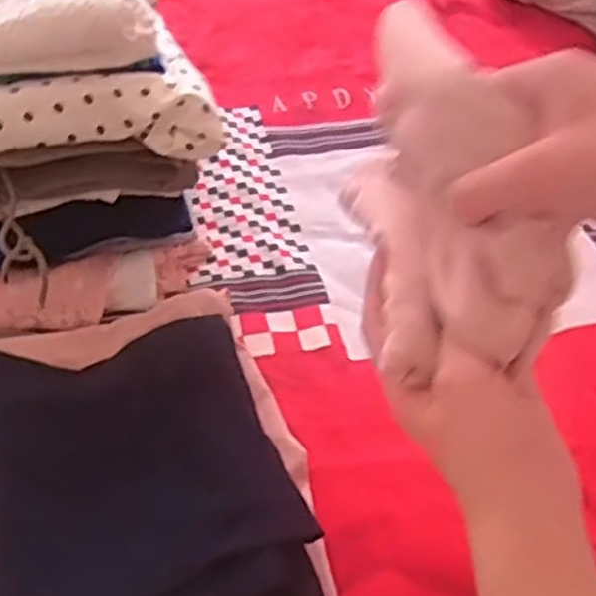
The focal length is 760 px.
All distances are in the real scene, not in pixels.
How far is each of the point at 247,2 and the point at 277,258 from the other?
485mm

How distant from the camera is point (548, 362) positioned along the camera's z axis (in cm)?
70.2

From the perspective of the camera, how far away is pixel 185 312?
2.060 feet

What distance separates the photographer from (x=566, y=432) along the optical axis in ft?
2.138

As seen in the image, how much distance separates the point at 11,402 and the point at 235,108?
503 millimetres

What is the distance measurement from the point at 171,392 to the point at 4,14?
0.326m

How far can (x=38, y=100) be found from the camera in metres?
0.592

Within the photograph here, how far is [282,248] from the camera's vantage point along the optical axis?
77.8cm

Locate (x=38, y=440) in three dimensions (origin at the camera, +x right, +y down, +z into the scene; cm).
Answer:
(-19.4, 10.6, 55.0)

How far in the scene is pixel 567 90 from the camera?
0.332m

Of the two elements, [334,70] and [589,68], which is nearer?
[589,68]

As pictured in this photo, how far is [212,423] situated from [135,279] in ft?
0.624

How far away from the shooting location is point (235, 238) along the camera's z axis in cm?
78.6

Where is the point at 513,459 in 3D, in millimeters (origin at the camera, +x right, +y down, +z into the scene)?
(95, 72, 339)

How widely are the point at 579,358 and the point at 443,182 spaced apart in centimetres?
40.5

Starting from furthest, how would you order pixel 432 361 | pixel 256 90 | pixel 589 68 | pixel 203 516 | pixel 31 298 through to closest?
pixel 256 90
pixel 31 298
pixel 203 516
pixel 432 361
pixel 589 68

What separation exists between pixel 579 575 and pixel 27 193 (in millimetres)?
513

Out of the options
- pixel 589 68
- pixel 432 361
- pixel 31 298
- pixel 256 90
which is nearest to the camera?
pixel 589 68

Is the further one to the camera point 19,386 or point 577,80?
point 19,386

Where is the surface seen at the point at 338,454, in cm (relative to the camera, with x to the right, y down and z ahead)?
(3.2, 12.8, 61.0)

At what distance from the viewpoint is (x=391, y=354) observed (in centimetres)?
36.6

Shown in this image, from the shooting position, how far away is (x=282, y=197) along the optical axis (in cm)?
83.1

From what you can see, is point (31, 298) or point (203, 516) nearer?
point (203, 516)
